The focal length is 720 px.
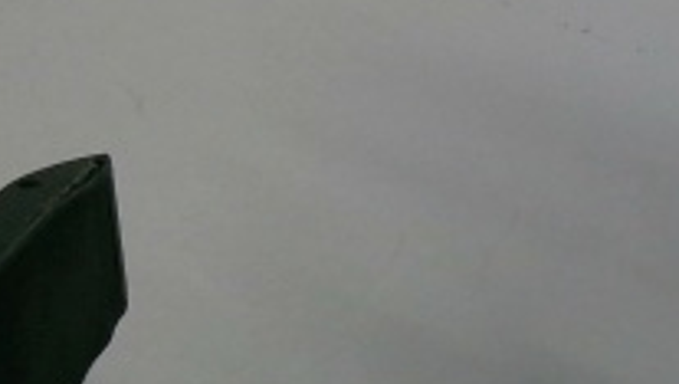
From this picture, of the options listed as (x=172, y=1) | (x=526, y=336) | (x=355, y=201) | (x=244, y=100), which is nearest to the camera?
(x=526, y=336)

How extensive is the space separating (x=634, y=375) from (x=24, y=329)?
105 millimetres

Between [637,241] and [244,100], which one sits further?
[244,100]

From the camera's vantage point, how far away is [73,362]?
8.3cm

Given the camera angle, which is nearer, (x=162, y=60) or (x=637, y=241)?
(x=637, y=241)

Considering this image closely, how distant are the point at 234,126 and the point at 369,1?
5.5 cm

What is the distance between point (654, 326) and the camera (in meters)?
0.136

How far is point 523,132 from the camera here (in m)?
0.166

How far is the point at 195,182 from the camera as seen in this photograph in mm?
167

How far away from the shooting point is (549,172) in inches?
6.24

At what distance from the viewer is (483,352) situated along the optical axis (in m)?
0.137

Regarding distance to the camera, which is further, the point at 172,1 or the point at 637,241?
the point at 172,1

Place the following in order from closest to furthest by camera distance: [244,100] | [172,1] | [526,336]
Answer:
[526,336] < [244,100] < [172,1]

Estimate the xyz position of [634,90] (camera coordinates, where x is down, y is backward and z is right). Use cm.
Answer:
(-2.5, -16.9, 7.3)

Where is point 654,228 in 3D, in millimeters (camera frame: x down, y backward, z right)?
(8, -148, 67)

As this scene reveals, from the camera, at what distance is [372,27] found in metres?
0.191

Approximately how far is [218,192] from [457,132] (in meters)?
0.057

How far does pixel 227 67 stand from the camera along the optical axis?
0.187 meters

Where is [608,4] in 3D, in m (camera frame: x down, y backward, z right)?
(-0.051, -0.187, 0.074)

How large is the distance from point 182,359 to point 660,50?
13.6cm

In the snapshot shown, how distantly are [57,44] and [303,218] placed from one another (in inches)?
3.64

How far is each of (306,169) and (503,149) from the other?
46 millimetres

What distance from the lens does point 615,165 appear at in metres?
0.158
